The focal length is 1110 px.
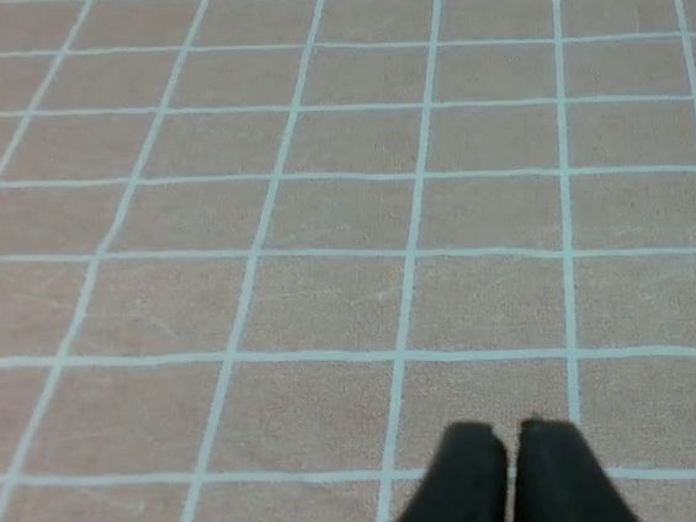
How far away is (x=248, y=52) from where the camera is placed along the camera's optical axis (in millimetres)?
427

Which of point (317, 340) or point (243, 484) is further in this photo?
point (317, 340)

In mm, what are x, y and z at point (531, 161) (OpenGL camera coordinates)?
(60, 33, -361)

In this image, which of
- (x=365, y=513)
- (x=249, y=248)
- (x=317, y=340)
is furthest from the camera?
(x=249, y=248)

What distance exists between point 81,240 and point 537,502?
28.2 centimetres

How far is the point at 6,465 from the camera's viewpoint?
29.9 cm

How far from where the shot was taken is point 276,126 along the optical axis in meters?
0.39

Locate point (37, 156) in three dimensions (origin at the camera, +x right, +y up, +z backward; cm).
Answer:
(-10.4, 3.6, -39.4)

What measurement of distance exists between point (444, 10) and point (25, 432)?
0.23 metres

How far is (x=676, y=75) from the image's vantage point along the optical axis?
1.264 ft

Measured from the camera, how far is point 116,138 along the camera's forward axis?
397 mm

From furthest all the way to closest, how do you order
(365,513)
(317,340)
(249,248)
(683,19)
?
(683,19) → (249,248) → (317,340) → (365,513)

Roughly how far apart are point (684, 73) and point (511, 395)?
159mm

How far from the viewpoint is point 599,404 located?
0.29 meters

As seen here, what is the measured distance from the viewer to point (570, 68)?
0.40 metres

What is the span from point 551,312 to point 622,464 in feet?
0.18

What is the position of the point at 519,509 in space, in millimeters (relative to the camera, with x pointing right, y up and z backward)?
(16, -23, -101)

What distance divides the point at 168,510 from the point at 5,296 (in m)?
0.10

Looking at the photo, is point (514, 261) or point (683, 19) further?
point (683, 19)

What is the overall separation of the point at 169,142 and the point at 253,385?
119 millimetres

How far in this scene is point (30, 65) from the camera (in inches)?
17.15

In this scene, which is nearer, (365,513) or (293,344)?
(365,513)

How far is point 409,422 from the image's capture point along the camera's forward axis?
0.953 ft
